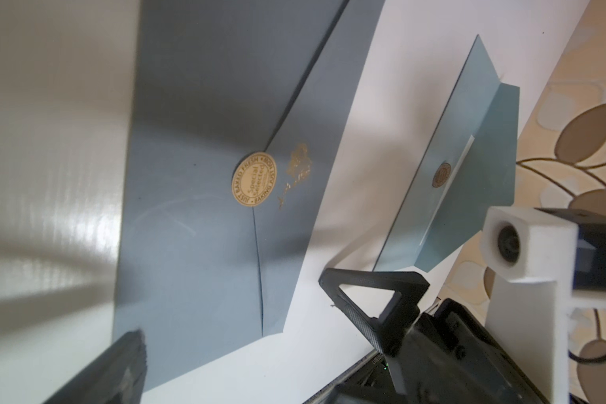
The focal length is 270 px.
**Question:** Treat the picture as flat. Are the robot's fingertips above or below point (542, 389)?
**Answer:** above

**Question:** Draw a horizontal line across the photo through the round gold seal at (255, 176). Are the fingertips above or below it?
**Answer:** below

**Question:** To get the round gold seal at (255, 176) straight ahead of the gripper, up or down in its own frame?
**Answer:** up

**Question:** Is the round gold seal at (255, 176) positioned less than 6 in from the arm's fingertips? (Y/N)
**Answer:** Y

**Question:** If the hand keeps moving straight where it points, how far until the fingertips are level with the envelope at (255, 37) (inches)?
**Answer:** 2.2 in

